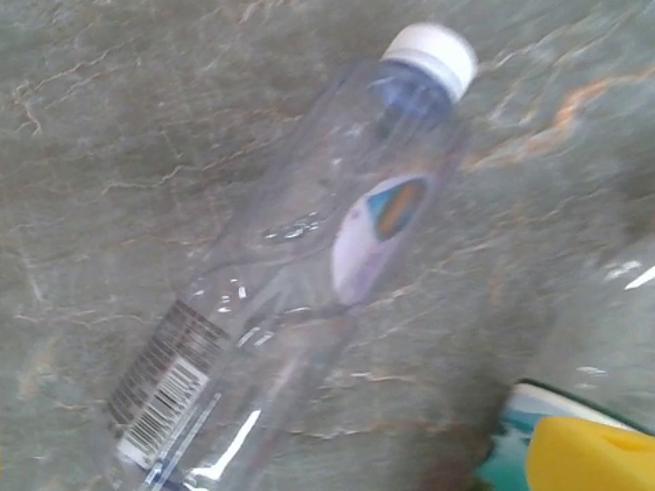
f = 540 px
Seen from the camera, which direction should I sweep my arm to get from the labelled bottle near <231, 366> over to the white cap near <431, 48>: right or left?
right
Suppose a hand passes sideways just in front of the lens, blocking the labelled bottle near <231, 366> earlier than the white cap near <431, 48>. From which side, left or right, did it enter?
left
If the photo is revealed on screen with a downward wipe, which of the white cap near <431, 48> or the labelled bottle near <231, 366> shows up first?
the white cap
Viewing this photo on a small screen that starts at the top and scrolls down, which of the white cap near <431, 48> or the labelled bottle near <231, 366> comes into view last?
the labelled bottle
